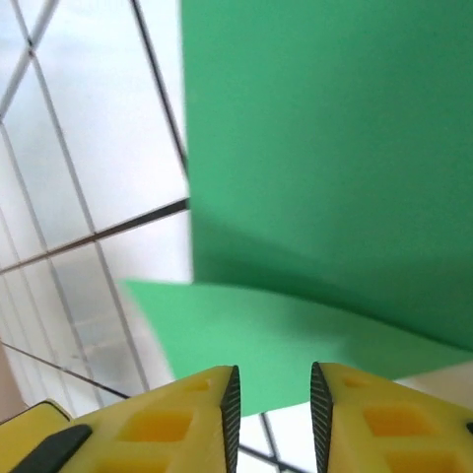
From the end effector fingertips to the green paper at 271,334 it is 1.2 inches.
